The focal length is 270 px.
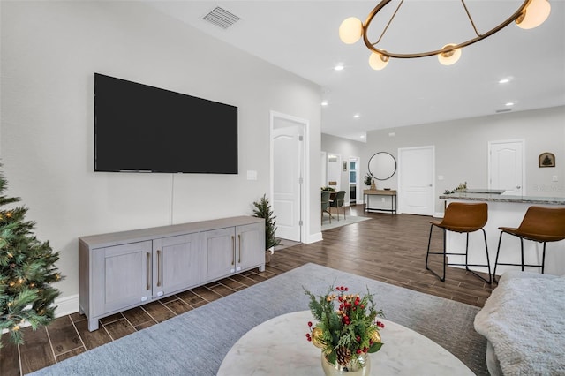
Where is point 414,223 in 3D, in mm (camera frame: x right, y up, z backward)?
(3411, -924, -6934)

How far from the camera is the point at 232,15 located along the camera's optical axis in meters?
2.92

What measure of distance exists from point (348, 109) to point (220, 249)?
525cm

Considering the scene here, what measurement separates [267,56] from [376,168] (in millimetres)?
6647

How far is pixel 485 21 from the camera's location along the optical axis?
2998 millimetres

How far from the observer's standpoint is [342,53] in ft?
12.3

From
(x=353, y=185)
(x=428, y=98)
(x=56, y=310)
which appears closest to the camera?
(x=56, y=310)

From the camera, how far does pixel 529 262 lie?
308 centimetres

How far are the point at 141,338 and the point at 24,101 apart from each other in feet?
6.81

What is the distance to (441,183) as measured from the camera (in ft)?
26.4

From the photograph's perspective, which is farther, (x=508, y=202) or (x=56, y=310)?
(x=508, y=202)

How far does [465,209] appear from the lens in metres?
3.04

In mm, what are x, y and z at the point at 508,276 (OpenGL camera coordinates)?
(1688, -664, -2008)

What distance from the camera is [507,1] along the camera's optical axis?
2641 mm

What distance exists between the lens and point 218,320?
2223 mm

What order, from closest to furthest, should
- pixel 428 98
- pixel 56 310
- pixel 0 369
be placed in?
pixel 0 369 → pixel 56 310 → pixel 428 98

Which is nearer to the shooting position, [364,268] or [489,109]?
[364,268]

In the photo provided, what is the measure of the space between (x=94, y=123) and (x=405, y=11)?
3260 mm

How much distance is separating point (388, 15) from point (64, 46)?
3.14 metres

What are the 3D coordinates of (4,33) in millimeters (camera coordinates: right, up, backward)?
(-2133, 1190, -2061)

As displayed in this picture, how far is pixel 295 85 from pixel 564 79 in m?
4.79

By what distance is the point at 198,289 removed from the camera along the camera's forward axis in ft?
9.40

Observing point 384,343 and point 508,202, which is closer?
point 384,343
